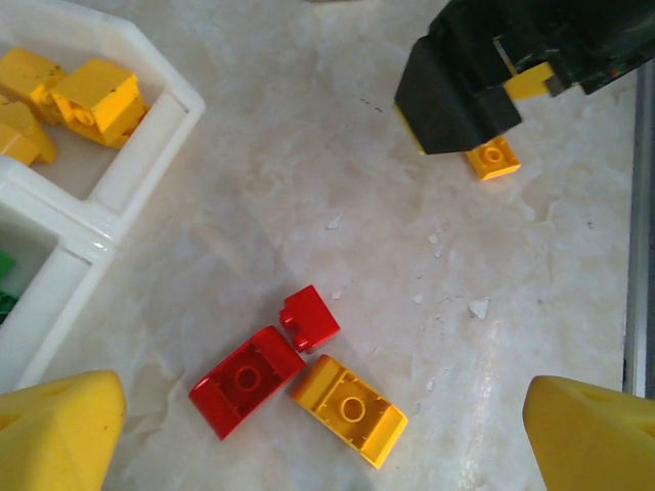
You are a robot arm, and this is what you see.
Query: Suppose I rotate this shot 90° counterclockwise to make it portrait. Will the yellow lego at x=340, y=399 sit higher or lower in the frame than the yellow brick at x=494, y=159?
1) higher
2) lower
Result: 2) lower
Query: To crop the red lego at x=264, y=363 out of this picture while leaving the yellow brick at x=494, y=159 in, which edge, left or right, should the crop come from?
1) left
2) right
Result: 1) left
